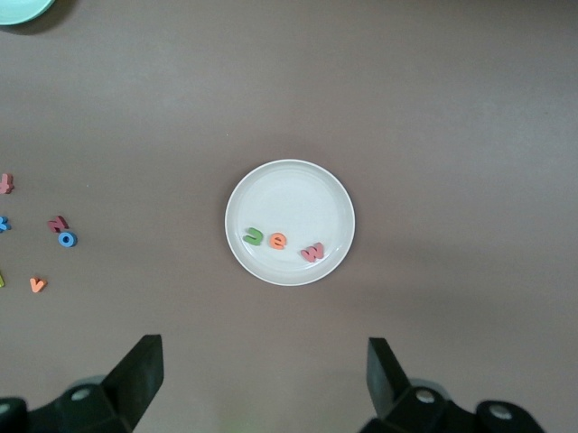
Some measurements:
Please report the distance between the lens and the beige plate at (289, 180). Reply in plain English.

The camera sees the beige plate at (289, 180) at a depth of 53.7 cm.

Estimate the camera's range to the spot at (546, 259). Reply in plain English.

From the lens, the spot at (546, 259) is about 55.6 cm away.

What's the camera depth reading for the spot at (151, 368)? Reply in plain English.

The spot at (151, 368) sits 13.8 cm from the camera.

